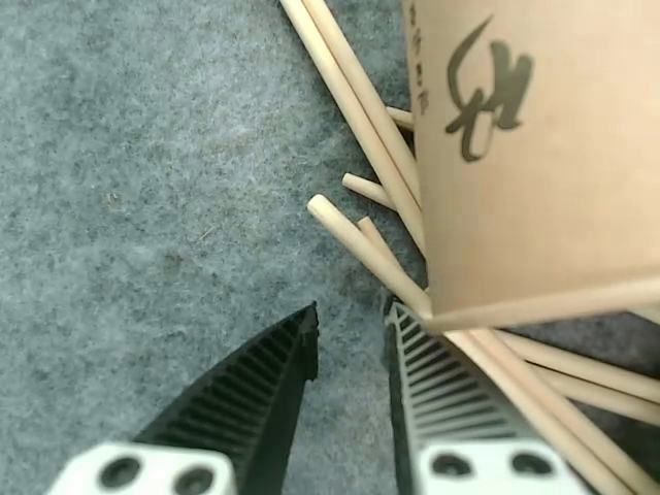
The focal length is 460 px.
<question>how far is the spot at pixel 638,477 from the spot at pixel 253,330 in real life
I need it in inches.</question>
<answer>4.2 in</answer>
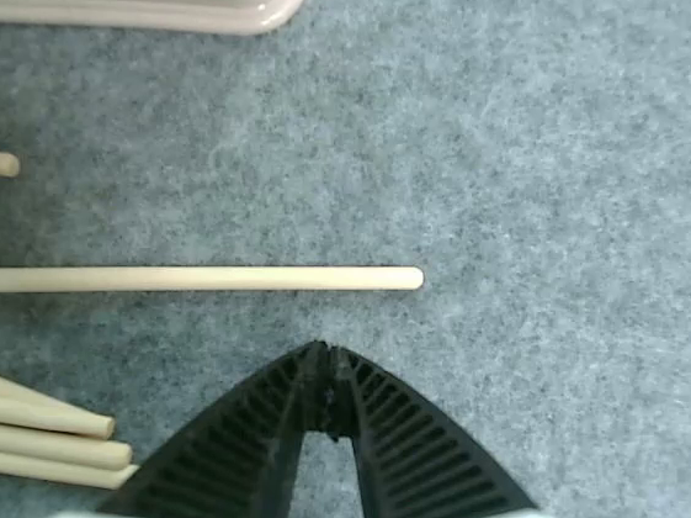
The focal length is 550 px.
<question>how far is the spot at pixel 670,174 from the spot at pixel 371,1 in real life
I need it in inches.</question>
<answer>3.7 in</answer>
